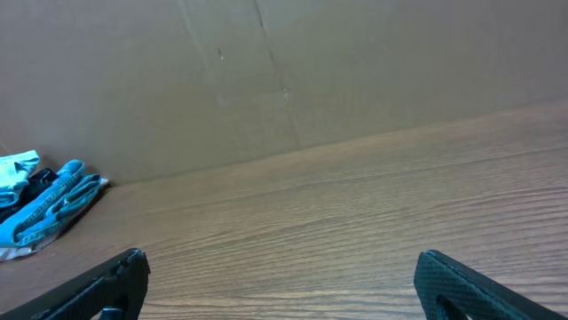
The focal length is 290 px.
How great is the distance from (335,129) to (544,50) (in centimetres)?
37.7

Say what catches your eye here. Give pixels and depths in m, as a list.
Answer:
- brown cardboard wall (356, 72): 0.553 m
- T-shirt (13, 169): 0.641 m

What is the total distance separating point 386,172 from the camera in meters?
0.47

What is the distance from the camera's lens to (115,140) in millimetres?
721

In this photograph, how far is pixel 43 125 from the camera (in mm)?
736

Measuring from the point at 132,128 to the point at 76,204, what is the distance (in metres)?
0.21

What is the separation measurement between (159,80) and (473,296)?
670 mm

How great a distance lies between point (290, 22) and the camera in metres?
0.53

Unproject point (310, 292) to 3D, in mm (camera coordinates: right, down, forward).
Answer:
(31, 143, 306)

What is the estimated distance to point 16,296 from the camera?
0.46 meters

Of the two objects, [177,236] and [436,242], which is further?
[177,236]

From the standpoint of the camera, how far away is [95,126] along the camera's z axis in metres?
0.71

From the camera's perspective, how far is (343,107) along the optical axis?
0.59 metres

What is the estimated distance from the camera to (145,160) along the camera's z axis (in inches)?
28.89

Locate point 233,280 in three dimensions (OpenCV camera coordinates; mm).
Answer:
(-59, 150, 355)

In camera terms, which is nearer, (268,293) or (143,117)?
(268,293)

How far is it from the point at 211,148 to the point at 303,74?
0.28 metres

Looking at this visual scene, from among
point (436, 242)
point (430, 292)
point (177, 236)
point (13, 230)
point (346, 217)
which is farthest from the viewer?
point (13, 230)
